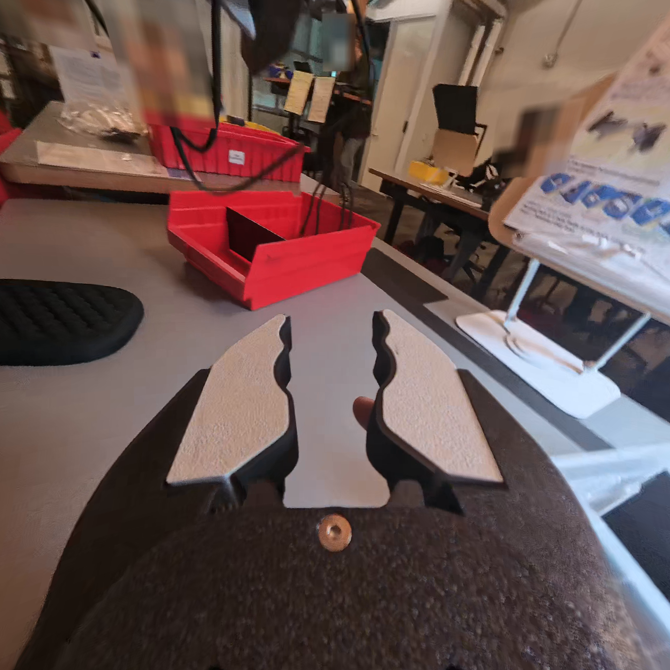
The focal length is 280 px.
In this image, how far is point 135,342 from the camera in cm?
31.2

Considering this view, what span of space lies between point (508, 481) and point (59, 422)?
31.3 centimetres

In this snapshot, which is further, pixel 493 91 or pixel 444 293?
pixel 493 91

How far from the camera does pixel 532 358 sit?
44.3 centimetres

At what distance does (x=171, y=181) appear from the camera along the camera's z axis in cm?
64.5

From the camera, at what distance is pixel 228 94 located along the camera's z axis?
4.710 meters

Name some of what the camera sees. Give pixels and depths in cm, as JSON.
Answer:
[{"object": "red bin", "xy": [304, 268], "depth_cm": 42.9}, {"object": "white stand", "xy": [537, 366], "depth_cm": 43.9}, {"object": "grey table", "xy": [108, 417], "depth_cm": 24.1}]

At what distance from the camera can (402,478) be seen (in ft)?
0.230

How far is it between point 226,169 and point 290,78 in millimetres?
3427

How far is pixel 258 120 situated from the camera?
14.470 ft

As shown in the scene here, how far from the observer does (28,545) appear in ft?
0.555

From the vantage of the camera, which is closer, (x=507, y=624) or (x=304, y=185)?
(x=507, y=624)

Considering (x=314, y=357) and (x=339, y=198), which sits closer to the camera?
(x=314, y=357)

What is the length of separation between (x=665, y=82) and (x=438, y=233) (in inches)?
155.76

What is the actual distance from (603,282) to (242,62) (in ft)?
21.098

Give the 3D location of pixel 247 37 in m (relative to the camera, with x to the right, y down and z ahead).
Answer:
(-0.073, -0.248, 0.234)

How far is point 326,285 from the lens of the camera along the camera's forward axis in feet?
1.686

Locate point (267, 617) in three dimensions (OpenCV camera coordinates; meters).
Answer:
(-0.010, 0.041, 0.040)
